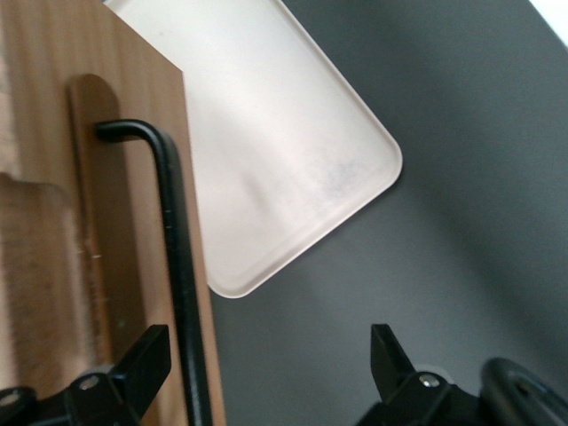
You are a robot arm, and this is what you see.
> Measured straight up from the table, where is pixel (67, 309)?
roughly 281 millimetres
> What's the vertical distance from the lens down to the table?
roughly 389 millimetres
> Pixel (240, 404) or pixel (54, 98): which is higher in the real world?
pixel (54, 98)
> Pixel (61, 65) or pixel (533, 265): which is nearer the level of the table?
pixel (533, 265)
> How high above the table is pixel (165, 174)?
roughly 255 millimetres
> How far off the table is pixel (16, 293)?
roughly 298 millimetres
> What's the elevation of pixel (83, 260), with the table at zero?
roughly 272 millimetres
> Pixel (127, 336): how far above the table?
roughly 257 millimetres
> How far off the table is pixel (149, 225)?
roughly 226 millimetres
